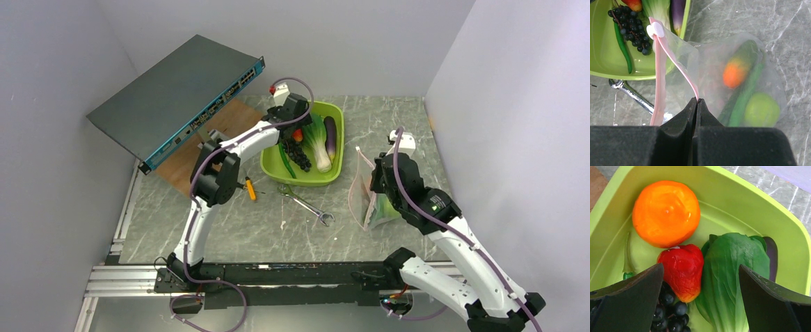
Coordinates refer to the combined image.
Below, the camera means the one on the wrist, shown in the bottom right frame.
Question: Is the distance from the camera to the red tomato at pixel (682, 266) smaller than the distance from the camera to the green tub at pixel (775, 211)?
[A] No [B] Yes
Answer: [B]

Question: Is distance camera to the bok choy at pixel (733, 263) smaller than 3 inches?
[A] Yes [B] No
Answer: [B]

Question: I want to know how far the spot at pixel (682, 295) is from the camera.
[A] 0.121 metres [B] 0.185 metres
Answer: [B]

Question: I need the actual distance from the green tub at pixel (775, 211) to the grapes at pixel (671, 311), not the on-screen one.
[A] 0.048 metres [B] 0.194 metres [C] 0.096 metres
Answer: [B]

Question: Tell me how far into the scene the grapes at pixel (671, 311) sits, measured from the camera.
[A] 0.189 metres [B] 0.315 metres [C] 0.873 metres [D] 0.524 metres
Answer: [A]

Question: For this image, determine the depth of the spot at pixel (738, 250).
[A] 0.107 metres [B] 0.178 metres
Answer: [B]

